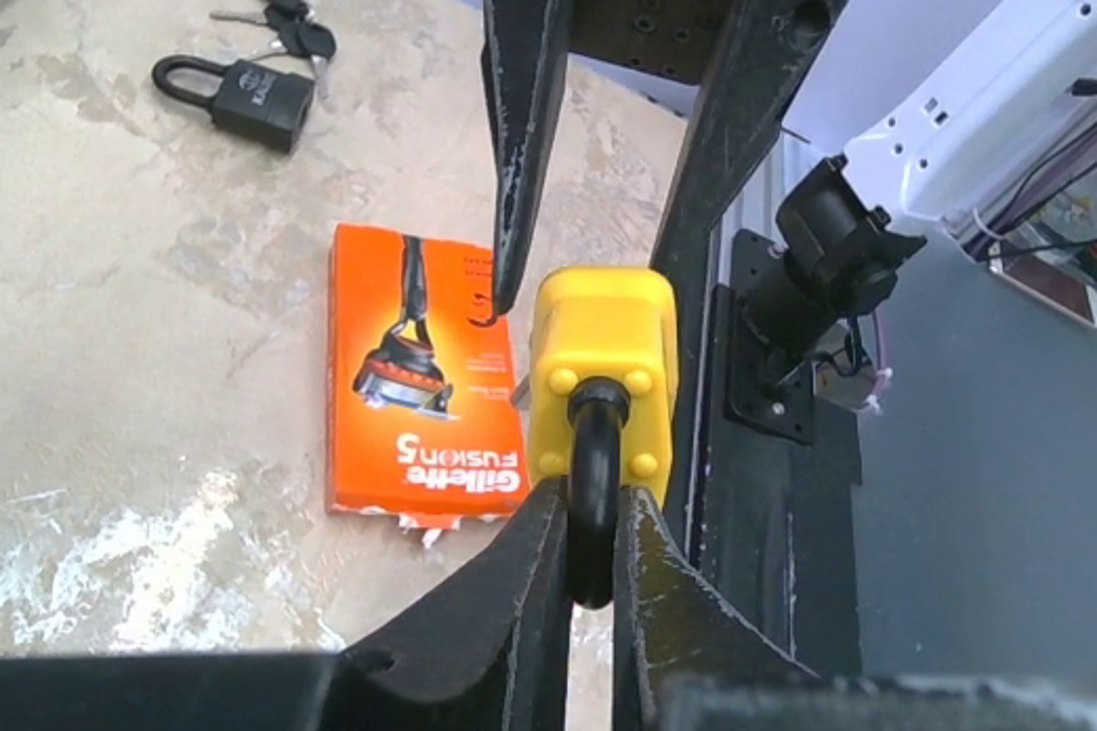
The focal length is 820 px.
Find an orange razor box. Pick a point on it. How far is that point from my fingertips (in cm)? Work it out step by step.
Where the fingertips would meet: at (594, 499), depth ≈ 14.8 cm
Orange razor box: at (423, 421), depth ≈ 42.6 cm
Forward = object depth - fingertip depth = 42.6 - 14.8 = 27.8 cm
Right of the fingertips ≈ -10.4 cm
Down from the fingertips ≈ 0.5 cm
Distance = √(forward² + right² + down²) = √(27.8² + (-10.4)² + 0.5²) = 29.7 cm
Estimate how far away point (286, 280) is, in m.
0.462
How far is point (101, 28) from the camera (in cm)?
50.5
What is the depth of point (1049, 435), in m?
0.725
